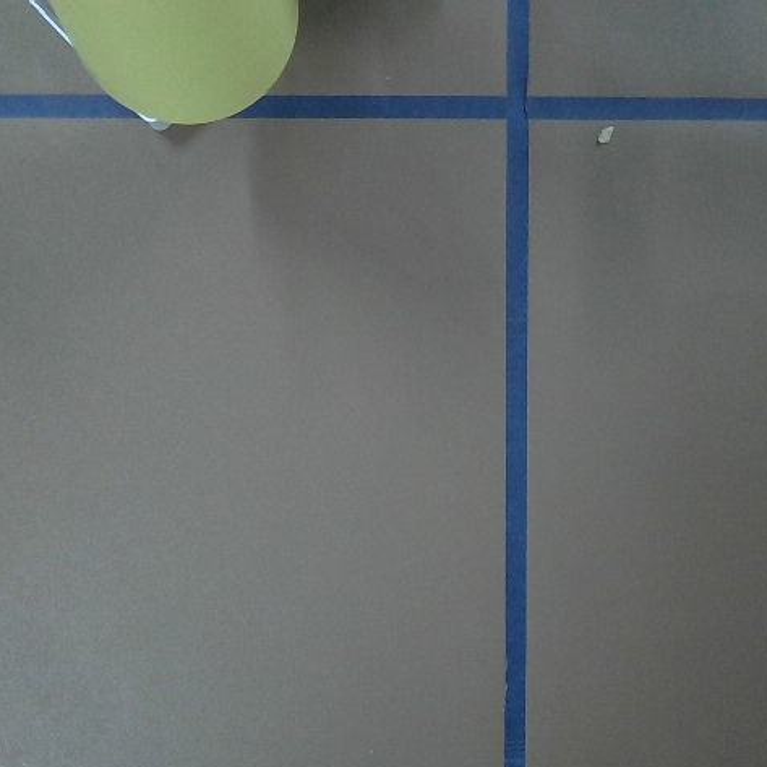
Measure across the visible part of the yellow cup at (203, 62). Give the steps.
True size ≈ 6.3 cm
Opposite edges: (83, 62), (286, 62)
Apparent size = 286 - 83 = 203 px
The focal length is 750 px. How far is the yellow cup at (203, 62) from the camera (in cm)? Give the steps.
Depth = focal length · true size / apparent size = 750 · 6.3 / 203 = 23.3 cm
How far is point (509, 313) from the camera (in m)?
0.339
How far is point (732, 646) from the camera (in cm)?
35.6
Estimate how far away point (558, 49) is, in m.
0.330
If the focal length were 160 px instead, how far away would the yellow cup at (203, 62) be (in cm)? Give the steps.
Depth = focal length · true size / apparent size = 160 · 6.3 / 203 = 5.0 cm
